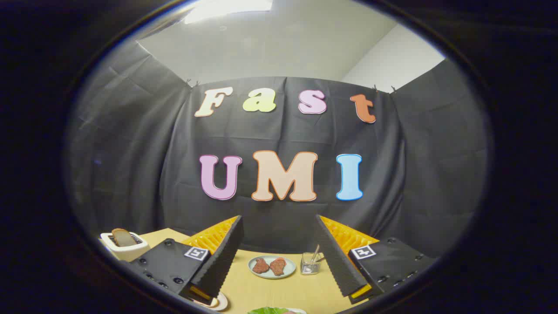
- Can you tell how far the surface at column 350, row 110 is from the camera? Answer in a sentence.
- The surface at column 350, row 110 is at a depth of 32.1 inches.
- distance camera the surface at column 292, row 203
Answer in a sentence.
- As far as I can tell, the surface at column 292, row 203 is 28.4 inches from the camera.
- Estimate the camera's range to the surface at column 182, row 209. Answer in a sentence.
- Looking through the camera, the surface at column 182, row 209 is about 28.1 inches away.
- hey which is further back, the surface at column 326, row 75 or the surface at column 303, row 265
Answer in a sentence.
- In terms of distance to the camera, between the surface at column 326, row 75 and the surface at column 303, row 265 the larger belongs to the surface at column 326, row 75.
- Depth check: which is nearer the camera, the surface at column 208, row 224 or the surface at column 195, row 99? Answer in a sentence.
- The nearer to the camera, of the surface at column 208, row 224 and the surface at column 195, row 99, is the surface at column 208, row 224.
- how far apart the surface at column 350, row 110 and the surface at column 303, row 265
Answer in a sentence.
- From the surface at column 350, row 110 to the surface at column 303, row 265 it is 40.1 inches.
